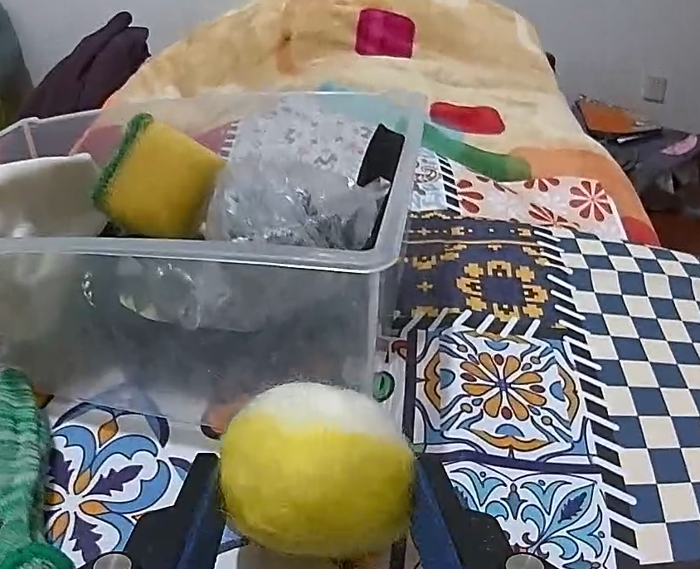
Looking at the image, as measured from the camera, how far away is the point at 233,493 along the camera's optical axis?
10.3 centimetres

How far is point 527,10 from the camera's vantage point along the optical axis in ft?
4.458

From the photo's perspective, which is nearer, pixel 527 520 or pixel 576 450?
pixel 527 520

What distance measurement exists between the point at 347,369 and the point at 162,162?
82mm

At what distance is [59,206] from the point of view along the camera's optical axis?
16.8 cm

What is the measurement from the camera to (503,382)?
178 mm

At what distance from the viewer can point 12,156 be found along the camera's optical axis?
0.265 metres

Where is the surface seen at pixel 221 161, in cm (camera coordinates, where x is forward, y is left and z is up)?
(16.0, 4.1, 4.1)

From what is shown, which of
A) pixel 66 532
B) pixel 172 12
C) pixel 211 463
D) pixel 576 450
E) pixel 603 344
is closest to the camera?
pixel 211 463

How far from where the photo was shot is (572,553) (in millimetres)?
122

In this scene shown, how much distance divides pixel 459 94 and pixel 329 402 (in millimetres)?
604

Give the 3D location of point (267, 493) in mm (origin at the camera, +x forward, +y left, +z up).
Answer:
(97, 16, -42)

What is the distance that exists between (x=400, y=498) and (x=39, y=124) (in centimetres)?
30.8

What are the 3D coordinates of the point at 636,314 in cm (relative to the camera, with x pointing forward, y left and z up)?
(21.1, -13.2, -1.0)

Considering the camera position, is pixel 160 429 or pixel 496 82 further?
pixel 496 82

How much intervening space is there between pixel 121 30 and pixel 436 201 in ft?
3.142

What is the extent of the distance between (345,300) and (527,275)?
14.1cm

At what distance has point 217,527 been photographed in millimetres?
98

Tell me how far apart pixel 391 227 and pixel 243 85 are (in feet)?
2.203

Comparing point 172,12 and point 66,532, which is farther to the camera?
point 172,12

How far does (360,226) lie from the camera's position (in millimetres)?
168

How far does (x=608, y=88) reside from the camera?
147.6cm

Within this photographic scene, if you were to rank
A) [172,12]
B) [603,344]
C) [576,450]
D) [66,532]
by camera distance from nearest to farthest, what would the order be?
[66,532], [576,450], [603,344], [172,12]
